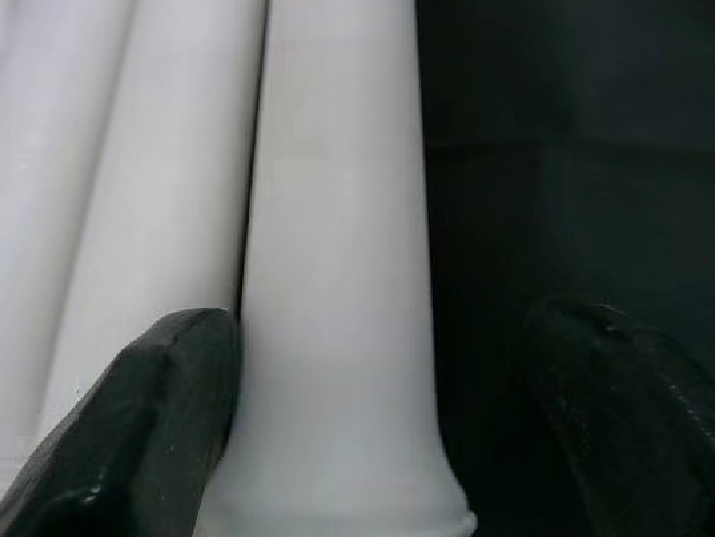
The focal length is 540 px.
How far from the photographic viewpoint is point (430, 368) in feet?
0.330

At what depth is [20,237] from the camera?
0.107m

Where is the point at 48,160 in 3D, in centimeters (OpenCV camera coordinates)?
(-6.6, -2.3, 11.4)

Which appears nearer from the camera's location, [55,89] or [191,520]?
[191,520]

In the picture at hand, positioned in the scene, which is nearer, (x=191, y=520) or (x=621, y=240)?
(x=191, y=520)

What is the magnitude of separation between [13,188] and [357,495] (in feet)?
0.299

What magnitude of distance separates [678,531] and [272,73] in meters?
0.109

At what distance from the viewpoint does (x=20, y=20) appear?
12.9cm

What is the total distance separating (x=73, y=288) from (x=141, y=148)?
3.1 centimetres

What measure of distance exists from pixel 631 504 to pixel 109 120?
4.77 inches

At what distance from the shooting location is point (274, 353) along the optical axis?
0.315 ft

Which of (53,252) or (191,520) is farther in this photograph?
(53,252)

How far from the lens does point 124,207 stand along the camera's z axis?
0.106m

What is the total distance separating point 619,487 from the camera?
73mm

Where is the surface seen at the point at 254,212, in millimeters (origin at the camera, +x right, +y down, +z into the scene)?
(-21, -11, 111)

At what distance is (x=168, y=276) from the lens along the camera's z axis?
103mm

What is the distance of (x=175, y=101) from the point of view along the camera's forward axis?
0.379 feet

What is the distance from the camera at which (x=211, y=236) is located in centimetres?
11.0

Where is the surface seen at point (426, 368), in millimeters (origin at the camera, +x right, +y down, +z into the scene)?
(13, 18, 100)

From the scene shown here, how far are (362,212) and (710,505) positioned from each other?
0.069m
